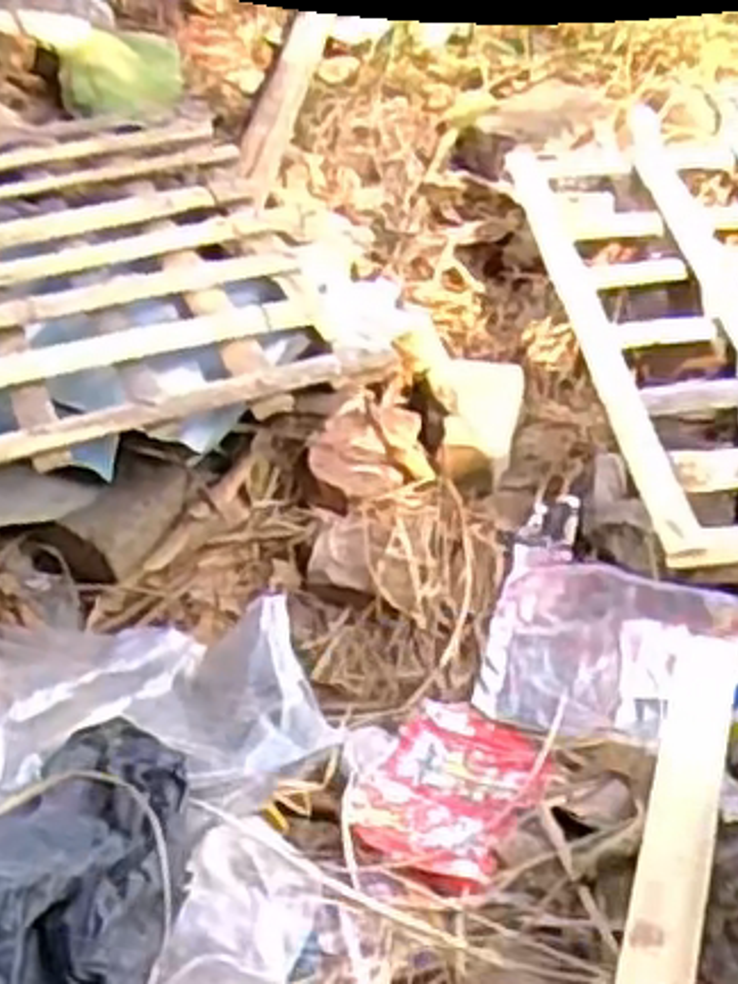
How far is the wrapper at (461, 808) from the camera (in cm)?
87.5
